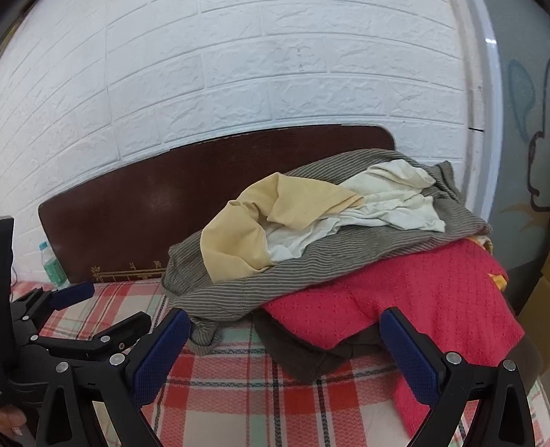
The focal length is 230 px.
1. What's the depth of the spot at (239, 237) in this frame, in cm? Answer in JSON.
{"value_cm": 28.0}
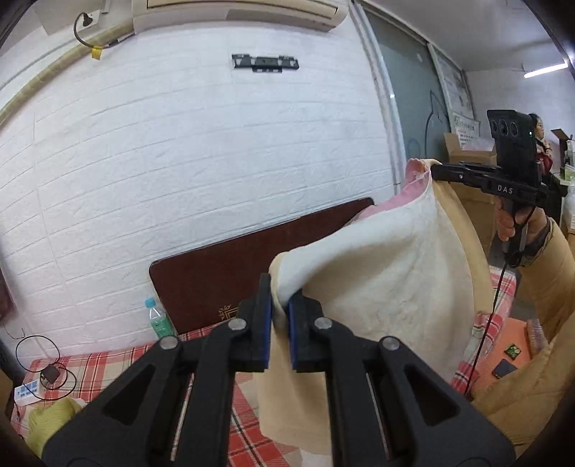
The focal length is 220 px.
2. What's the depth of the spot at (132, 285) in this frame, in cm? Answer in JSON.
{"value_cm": 51.7}
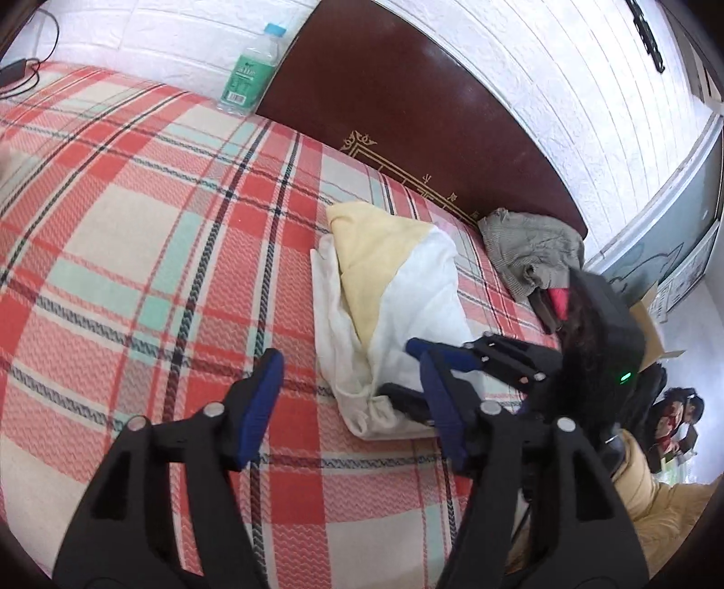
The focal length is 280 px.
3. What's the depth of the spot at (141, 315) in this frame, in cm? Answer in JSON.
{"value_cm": 13.4}
